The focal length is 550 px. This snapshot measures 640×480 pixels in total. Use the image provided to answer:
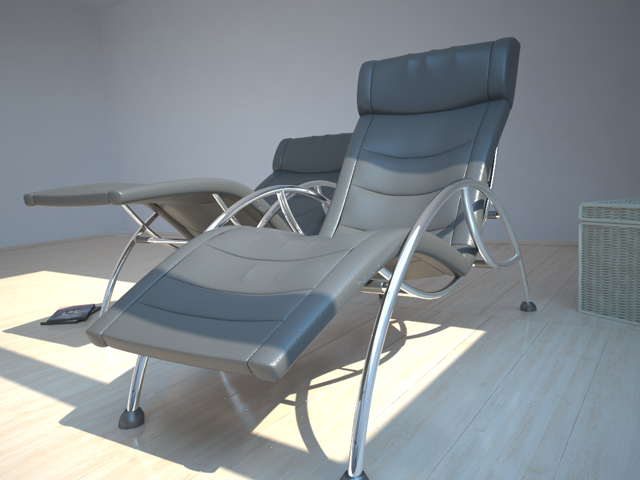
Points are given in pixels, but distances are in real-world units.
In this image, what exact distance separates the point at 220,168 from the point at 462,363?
4927 mm

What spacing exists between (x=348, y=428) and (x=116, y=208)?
6.69 m

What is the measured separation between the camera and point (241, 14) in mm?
6010

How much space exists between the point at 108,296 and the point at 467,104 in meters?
1.91

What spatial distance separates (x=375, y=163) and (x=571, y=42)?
2784mm

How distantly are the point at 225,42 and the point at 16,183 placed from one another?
291cm

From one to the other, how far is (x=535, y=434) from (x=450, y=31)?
13.5 feet

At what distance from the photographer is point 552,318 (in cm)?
252

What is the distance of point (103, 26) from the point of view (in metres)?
7.24

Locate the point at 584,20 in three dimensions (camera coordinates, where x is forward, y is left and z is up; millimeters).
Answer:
(4257, -2028, 1687)

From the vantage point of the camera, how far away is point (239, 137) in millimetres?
6251

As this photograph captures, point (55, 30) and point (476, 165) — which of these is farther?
point (55, 30)

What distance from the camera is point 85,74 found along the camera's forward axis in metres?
7.09

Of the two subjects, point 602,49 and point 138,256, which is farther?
point 138,256

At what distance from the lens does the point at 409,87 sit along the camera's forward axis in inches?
101

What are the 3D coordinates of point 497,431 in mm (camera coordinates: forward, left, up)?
(1491, -477, -515)

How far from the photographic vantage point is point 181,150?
677cm

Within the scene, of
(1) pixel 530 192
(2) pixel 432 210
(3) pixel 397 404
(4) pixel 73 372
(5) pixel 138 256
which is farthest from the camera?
(5) pixel 138 256

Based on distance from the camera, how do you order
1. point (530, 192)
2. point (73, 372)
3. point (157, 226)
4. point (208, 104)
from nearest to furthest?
1. point (73, 372)
2. point (530, 192)
3. point (208, 104)
4. point (157, 226)

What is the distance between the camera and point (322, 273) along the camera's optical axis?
4.45 feet

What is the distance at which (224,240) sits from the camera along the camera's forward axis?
172 centimetres

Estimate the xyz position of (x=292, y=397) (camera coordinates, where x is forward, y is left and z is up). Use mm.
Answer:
(1786, 88, -509)

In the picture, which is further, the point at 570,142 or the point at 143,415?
the point at 570,142
